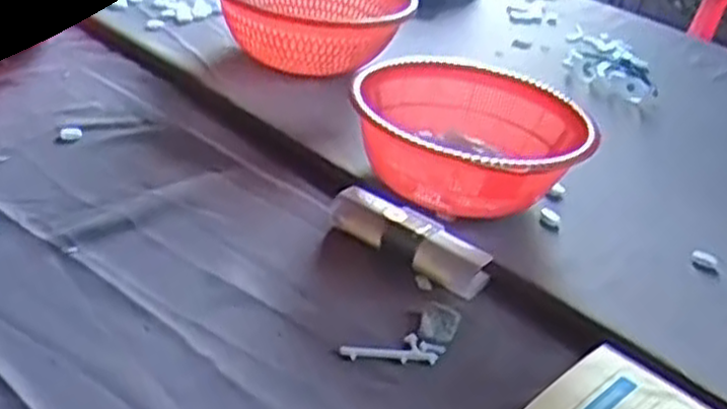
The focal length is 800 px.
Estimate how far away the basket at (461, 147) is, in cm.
79.8
